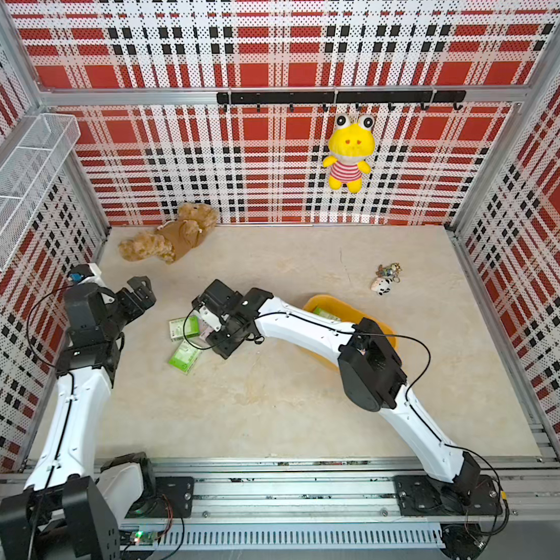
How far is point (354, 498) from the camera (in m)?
0.768
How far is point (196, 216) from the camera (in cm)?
113.7
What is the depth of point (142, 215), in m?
1.263
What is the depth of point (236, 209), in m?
1.253
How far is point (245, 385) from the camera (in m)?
0.901
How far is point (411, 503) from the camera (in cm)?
71.9
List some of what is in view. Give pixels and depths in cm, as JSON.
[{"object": "brown teddy bear", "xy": [193, 222], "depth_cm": 106.9}, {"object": "aluminium base rail", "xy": [254, 508], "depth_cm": 74.0}]
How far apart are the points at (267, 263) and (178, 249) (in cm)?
26.8
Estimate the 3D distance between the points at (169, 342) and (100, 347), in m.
0.387
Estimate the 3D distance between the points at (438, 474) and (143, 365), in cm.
67.8
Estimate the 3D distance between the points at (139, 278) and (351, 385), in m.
0.464
